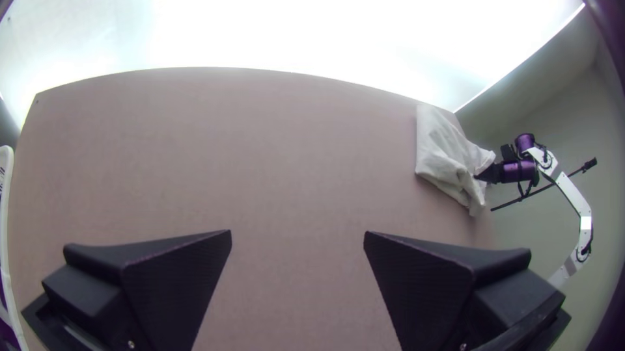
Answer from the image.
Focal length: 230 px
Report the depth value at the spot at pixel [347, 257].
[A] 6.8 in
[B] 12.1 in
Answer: [B] 12.1 in
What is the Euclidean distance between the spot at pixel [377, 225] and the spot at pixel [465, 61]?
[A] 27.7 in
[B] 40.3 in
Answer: [A] 27.7 in
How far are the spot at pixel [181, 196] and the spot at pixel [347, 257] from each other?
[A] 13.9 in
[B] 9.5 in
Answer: [B] 9.5 in
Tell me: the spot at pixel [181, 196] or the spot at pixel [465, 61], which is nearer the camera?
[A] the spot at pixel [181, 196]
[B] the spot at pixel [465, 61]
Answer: [A] the spot at pixel [181, 196]
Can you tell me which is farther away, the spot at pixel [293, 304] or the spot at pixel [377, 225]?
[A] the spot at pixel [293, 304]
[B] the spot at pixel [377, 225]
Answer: [B] the spot at pixel [377, 225]
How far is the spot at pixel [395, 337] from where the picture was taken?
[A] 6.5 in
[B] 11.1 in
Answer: [B] 11.1 in
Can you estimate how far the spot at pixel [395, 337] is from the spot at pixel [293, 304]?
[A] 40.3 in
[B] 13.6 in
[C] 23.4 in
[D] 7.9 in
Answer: [D] 7.9 in
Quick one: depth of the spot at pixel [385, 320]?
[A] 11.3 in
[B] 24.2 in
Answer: [A] 11.3 in
